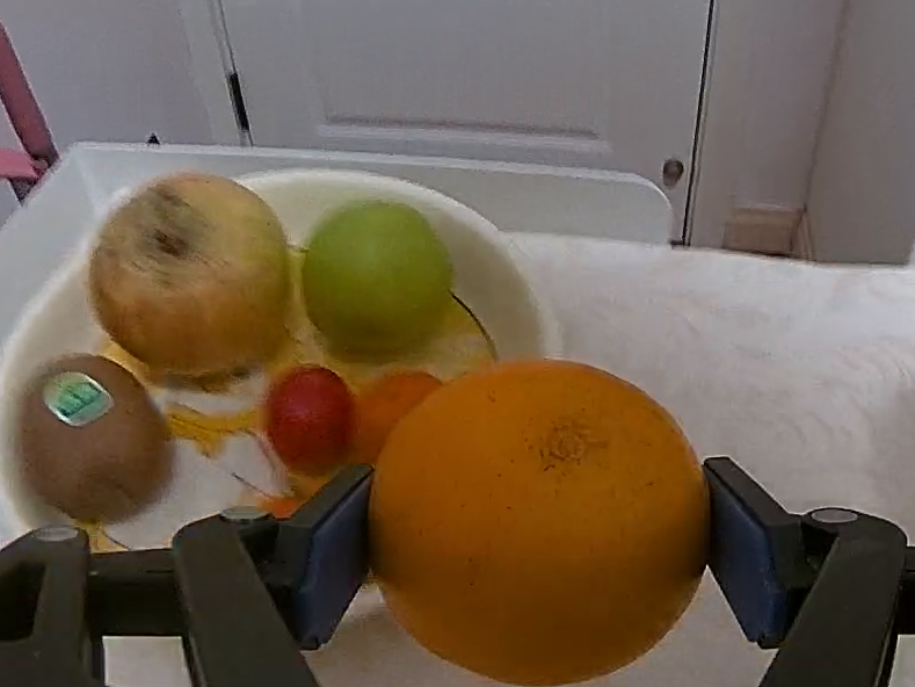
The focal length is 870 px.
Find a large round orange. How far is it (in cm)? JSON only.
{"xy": [537, 529], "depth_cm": 11.7}
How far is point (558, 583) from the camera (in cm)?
11.6
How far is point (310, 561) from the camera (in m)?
0.105
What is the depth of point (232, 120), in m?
1.379
